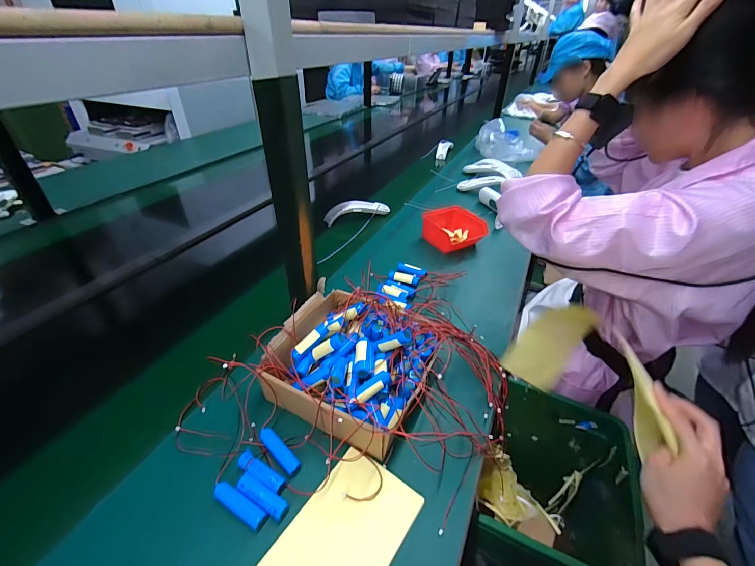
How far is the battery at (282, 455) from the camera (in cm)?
43.4
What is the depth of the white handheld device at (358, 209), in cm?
99.8
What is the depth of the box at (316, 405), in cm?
51.0
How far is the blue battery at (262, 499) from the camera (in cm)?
39.7
